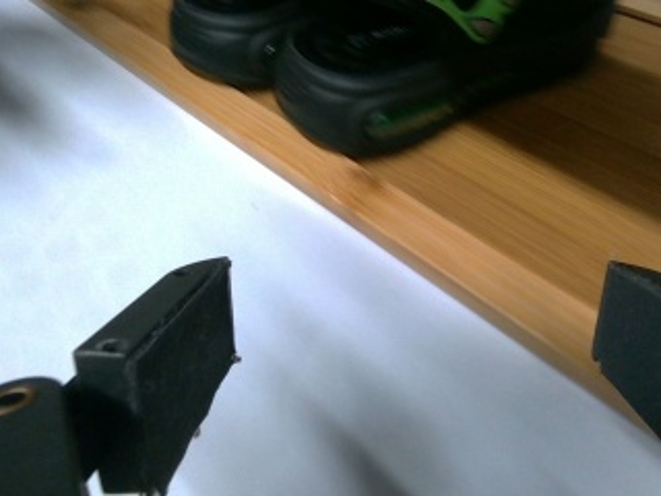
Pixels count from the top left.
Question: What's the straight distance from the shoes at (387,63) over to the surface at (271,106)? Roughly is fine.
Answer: 7cm

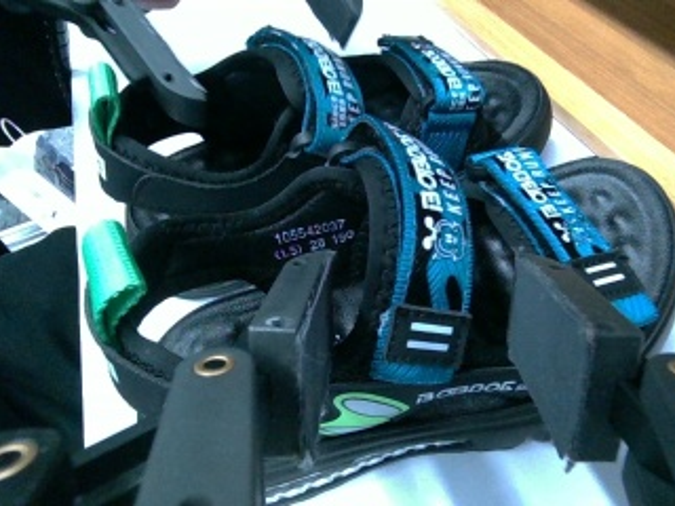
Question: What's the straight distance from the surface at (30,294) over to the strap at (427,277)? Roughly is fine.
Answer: 35cm

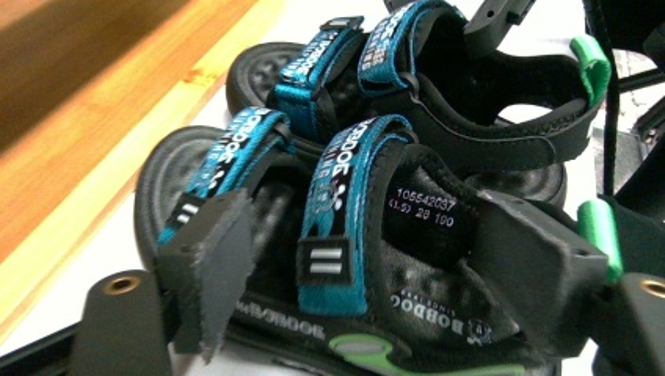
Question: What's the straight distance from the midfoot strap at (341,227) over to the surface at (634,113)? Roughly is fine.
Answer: 164cm

